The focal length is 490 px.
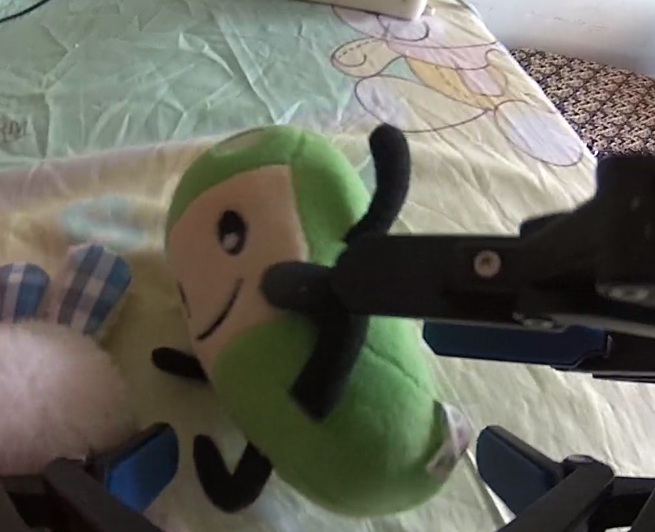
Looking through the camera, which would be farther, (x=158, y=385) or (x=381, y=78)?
(x=381, y=78)

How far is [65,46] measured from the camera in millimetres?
311

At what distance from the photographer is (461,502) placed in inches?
7.25

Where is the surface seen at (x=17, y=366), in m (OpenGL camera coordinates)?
(-0.092, -0.027, -0.122)

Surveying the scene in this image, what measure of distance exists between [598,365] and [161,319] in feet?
0.572

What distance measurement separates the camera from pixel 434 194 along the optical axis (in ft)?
0.891

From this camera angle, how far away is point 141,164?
0.254 meters

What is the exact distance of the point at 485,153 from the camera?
299 millimetres

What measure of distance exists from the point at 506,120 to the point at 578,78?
1.456 feet

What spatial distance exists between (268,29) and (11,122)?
197 mm

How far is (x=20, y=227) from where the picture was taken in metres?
0.222

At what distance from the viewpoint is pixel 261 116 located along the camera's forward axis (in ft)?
0.941

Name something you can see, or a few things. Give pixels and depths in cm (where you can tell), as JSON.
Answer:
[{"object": "white fluffy plush", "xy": [10, 394]}, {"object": "cartoon-print bedsheet", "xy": [122, 73], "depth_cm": 29.7}, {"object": "green plush toy", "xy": [318, 335]}]

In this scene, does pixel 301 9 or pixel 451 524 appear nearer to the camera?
pixel 451 524

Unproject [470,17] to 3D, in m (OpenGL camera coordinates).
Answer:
(0.129, 0.233, -0.399)

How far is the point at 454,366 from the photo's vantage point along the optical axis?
0.217m

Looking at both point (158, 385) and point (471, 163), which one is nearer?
point (158, 385)

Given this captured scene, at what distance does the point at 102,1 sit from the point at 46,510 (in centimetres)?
41.3
